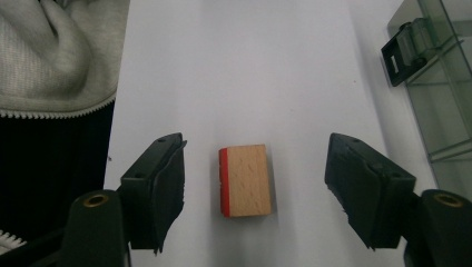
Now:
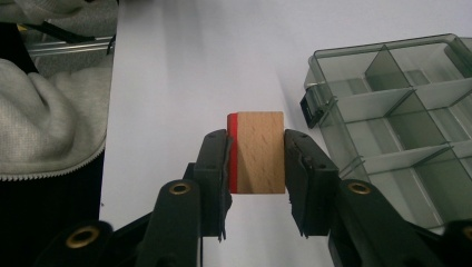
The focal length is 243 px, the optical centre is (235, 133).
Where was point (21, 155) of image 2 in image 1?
[17, 87]
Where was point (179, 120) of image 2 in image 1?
[212, 61]
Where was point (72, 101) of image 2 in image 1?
[88, 35]
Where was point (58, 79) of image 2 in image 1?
[73, 8]
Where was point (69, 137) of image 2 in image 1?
[79, 74]
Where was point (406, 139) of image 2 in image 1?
out of view
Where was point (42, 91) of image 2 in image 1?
[53, 18]
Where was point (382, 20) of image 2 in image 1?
out of view
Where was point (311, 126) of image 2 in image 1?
[395, 83]
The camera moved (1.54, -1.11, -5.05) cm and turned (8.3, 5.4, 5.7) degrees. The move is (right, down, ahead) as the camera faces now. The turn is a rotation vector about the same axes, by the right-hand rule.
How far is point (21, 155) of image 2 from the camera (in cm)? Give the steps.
Match in image 1: (17, 87)
Lens distortion: small
Without the rotation = (17, 87) rotated by (-8.3, -5.4, -5.7) degrees = (-28, 145)
Parallax in x = -28 - 21 = -49 px
Pixels from centre = -28 - 235 = -263 px
Depth = (focal length * move right - pixels from centre * move ahead) / parallax = (243 * 1.54 - (-263) * (-5.05)) / (-49) = (374.22 - 1328.15) / (-49) = -953.93 / (-49) = 19.5 cm
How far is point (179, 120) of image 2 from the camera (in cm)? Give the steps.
Match in image 1: (212, 61)
Lens distortion: small
Without the rotation = (212, 61) rotated by (-8.3, -5.4, -5.7) degrees = (184, 101)
Parallax in y = 101 - 120 = -19 px
Pixels from centre = 101 - 133 = -32 px
Depth = (focal length * move down - pixels from centre * move ahead) / parallax = (243 * (-1.11) - (-32) * (-5.05)) / (-19) = (-269.73 - 161.6) / (-19) = -431.33 / (-19) = 22.7 cm
